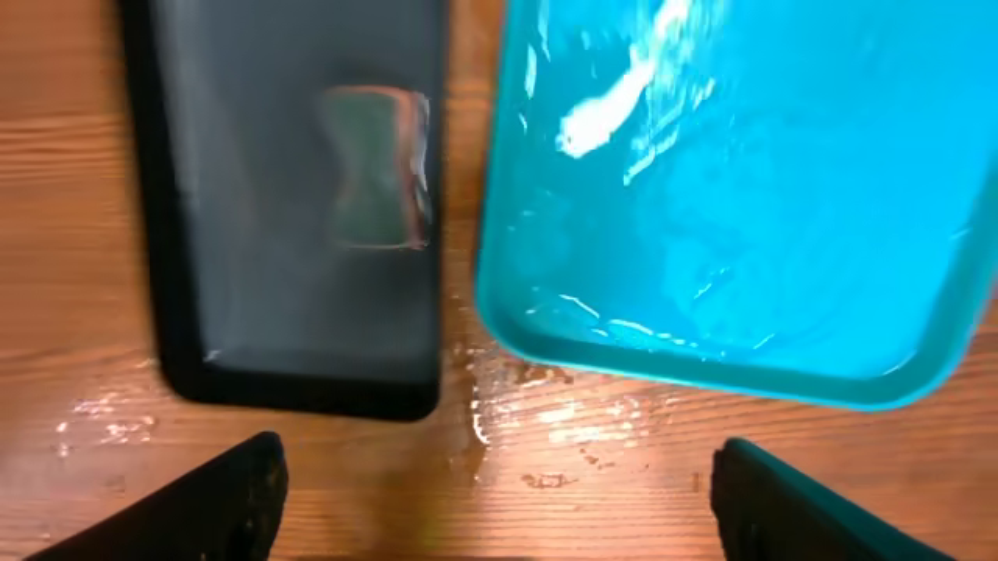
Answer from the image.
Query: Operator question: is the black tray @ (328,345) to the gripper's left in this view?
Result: yes
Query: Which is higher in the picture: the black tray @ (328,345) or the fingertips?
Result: the black tray @ (328,345)
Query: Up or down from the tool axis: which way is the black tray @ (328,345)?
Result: down
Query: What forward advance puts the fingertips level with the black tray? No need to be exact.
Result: 22 cm
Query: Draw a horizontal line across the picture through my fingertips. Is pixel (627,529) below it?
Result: yes
